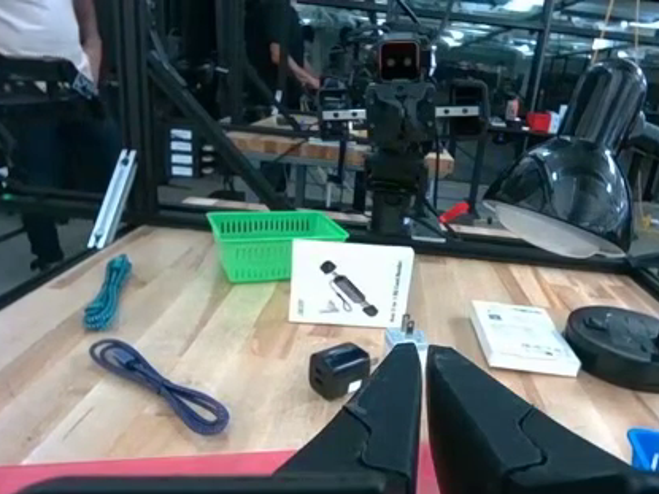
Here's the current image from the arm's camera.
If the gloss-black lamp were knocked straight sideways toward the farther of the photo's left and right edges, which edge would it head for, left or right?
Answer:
left
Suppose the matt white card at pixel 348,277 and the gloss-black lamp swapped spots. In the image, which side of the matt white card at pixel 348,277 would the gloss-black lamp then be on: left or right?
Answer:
left
